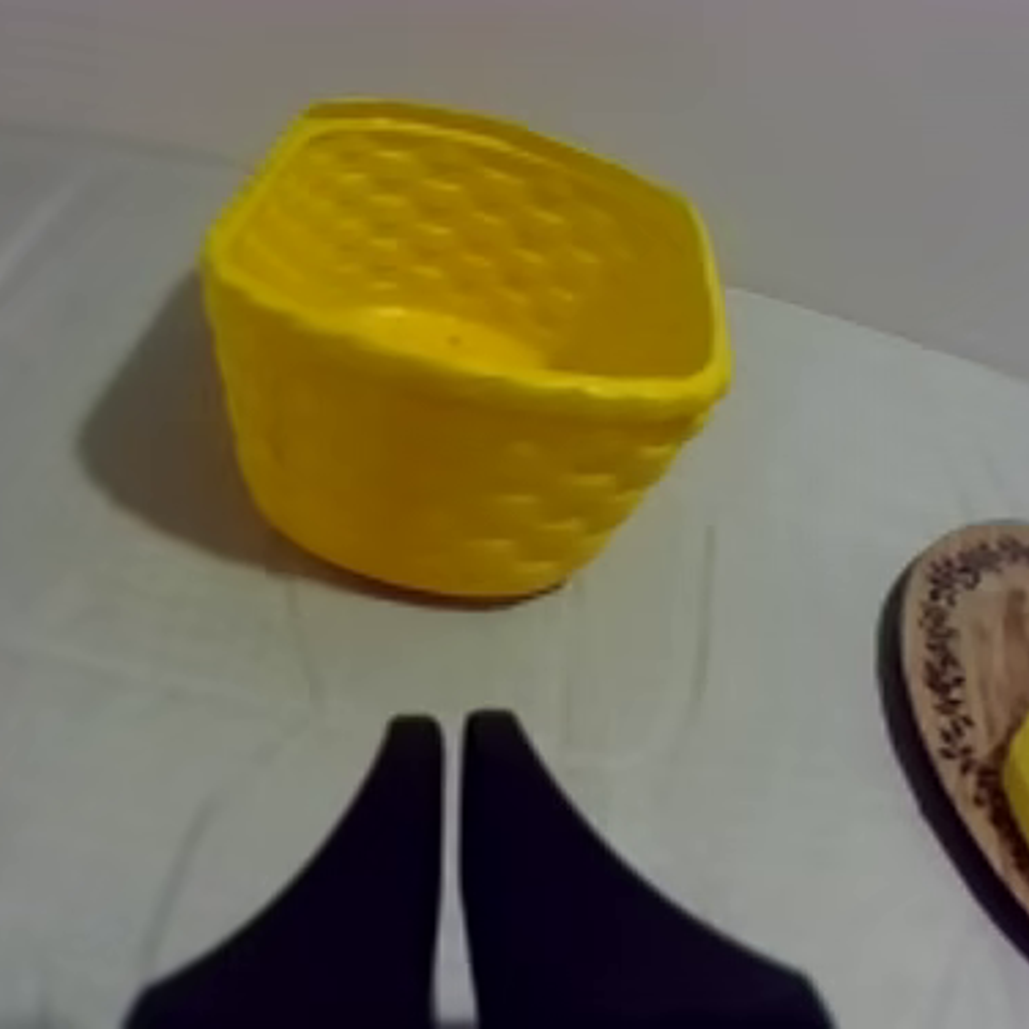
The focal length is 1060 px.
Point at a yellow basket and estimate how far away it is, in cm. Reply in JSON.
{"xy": [463, 294], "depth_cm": 55.4}
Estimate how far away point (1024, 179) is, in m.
0.641
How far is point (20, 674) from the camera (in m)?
0.335
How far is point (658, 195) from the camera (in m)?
0.489
